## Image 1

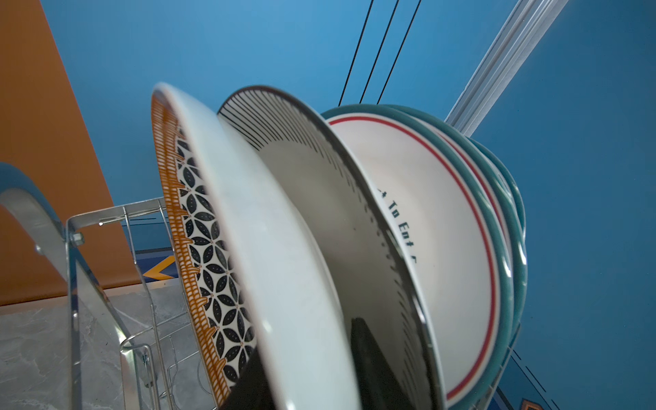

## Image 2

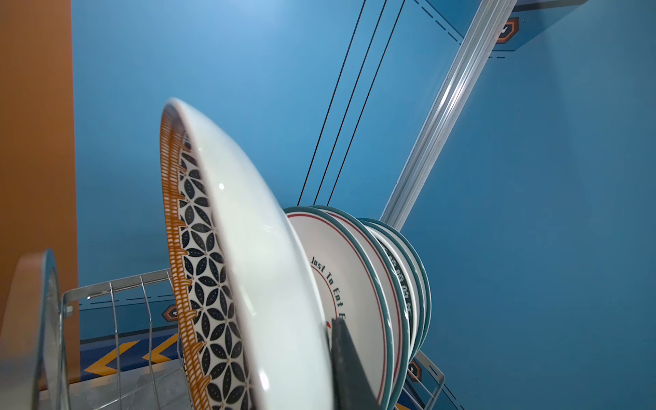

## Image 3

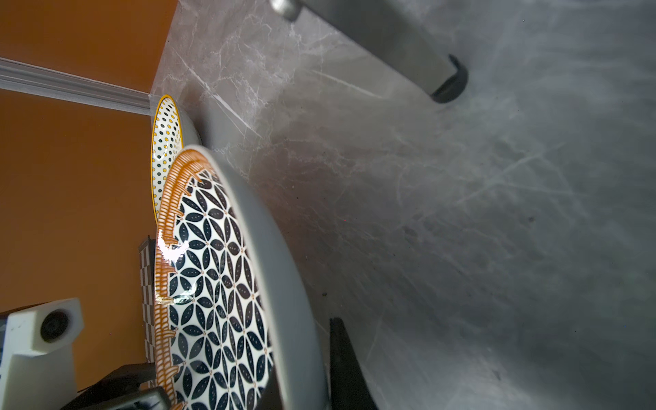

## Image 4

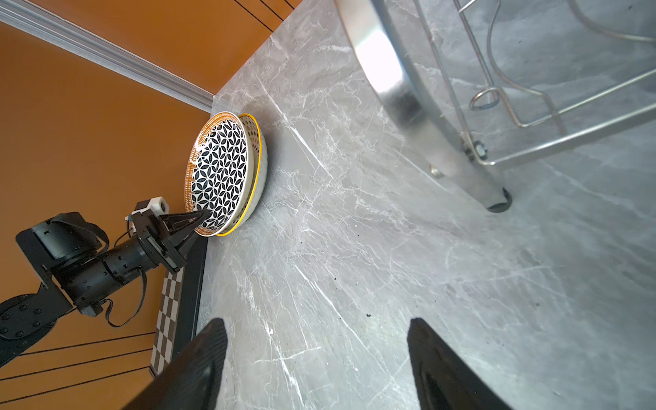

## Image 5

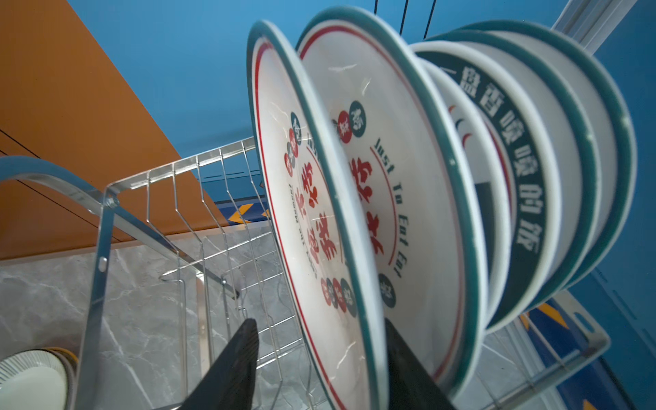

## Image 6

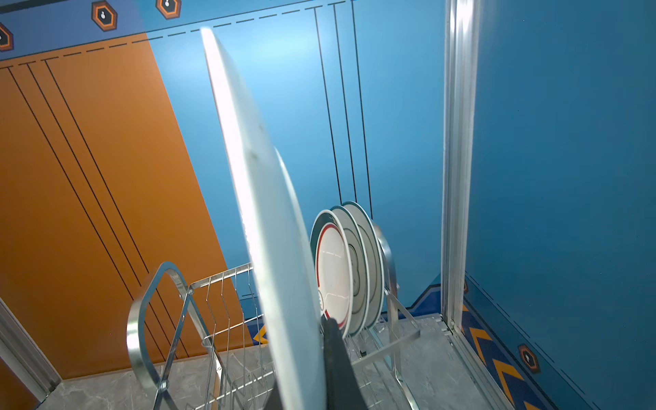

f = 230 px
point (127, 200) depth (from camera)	21.1 inches
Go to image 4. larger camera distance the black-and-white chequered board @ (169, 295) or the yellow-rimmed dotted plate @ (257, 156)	the black-and-white chequered board
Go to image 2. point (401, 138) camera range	20.5 inches
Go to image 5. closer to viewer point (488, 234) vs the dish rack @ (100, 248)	point (488, 234)
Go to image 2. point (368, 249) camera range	8.0 inches
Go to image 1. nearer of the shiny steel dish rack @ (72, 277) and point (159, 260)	the shiny steel dish rack @ (72, 277)
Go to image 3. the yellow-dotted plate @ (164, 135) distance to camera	14.9 inches
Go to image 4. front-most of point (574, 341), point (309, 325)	point (574, 341)
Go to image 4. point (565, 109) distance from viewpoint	5.6 inches
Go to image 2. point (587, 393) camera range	12.7 inches
